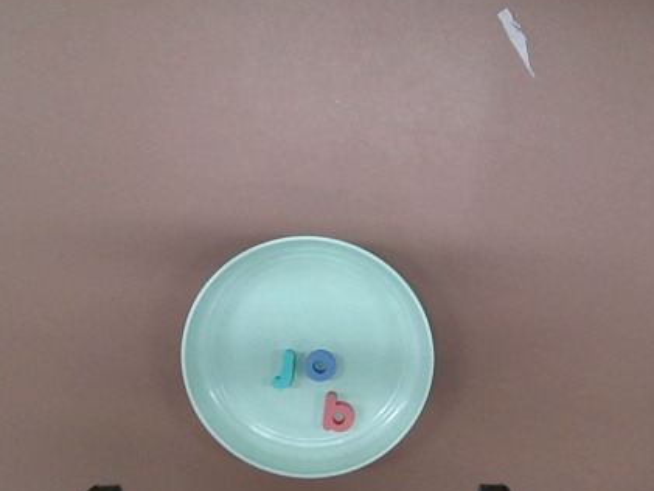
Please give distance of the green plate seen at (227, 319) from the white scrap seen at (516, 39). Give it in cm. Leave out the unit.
31.3

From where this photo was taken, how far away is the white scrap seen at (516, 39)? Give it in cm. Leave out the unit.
45.8

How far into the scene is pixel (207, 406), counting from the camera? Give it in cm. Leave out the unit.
48.5

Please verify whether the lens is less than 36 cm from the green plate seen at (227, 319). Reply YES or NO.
NO.

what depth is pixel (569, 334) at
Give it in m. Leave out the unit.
0.484

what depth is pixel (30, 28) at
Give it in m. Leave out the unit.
0.472

